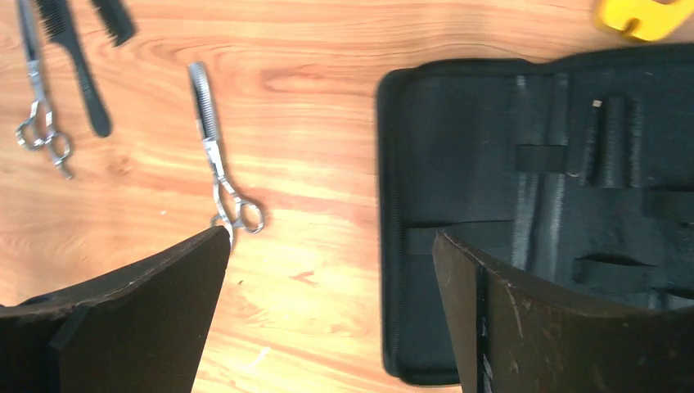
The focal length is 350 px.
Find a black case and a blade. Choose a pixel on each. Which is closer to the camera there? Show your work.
Black case: pixel (536, 157), depth ≈ 22.3 cm
Blade: pixel (196, 69), depth ≈ 27.9 cm
Depths: 22.3 < 27.9
Closer to the camera: black case
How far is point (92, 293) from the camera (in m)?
0.079
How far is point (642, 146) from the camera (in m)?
0.204
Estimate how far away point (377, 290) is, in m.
0.282
